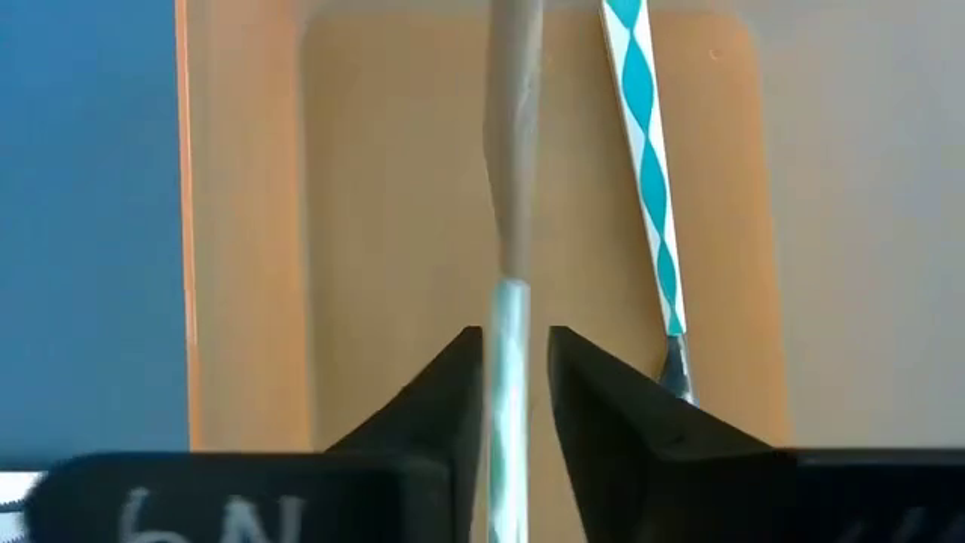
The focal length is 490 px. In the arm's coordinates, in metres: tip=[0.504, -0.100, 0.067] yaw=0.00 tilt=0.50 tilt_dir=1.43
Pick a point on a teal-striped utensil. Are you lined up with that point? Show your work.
Teal-striped utensil: at (511, 303)
Spot straight below the gripper: (496, 345)
Error right in the picture ≈ 0.005 m
Error up in the picture ≈ 0.014 m
Picture right, in the arm's axes = (cos(yaw), sin(yaw)) = (cos(0.00), sin(0.00)) = (1.000, 0.000)
Picture up, in the arm's axes = (-sin(yaw), cos(yaw)) = (0.000, 1.000)
Move = error right * picture right + error up * picture up = 0.005 * (1.000, 0.000) + 0.014 * (0.000, 1.000) = (0.005, 0.014) m
Goal = tip + move = (0.504, -0.100) + (0.005, 0.014) = (0.509, -0.086) m
Length of the move = sqrt(0.005^2 + 0.014^2) = 0.015 m
Lined up (within 0.02 m)? 0.015 < 0.02, so yes
